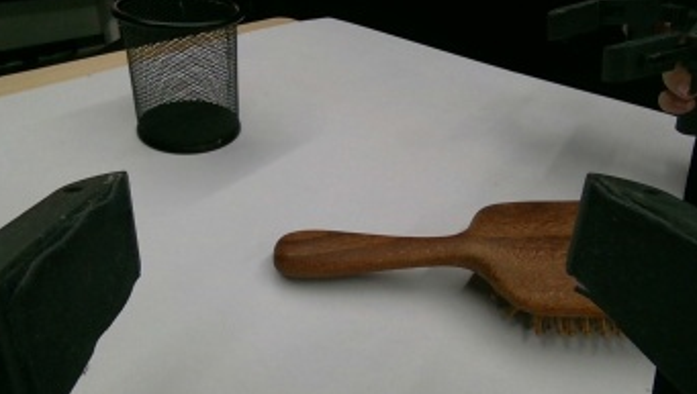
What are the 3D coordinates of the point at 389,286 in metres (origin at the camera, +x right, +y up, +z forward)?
(0.023, -0.051, 0.254)

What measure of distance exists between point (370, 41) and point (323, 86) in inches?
7.38

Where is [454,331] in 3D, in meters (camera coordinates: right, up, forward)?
(0.055, -0.070, 0.235)

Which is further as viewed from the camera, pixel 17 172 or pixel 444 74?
pixel 444 74

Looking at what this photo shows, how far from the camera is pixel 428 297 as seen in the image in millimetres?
251

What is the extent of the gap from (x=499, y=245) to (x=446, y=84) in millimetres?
325

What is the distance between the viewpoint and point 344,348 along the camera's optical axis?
21.7 centimetres

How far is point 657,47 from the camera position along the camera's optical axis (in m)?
0.288

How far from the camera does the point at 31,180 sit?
283mm

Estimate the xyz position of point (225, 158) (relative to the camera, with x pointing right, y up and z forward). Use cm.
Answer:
(-9.5, 3.0, 33.7)

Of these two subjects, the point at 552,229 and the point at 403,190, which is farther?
the point at 403,190

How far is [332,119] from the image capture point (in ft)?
1.351

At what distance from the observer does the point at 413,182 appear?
34.3 cm

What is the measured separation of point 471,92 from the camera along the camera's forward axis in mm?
508

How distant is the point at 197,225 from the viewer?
271 mm

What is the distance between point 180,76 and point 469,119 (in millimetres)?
280

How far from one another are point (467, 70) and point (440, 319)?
416mm

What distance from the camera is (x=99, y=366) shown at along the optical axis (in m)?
0.191

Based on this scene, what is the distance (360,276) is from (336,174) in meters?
0.104

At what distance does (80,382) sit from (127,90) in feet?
0.982

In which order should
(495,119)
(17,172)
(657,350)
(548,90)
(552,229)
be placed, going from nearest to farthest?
1. (657,350)
2. (552,229)
3. (17,172)
4. (495,119)
5. (548,90)

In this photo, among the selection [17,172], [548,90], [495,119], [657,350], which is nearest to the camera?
[657,350]

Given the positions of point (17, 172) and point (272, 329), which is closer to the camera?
point (272, 329)
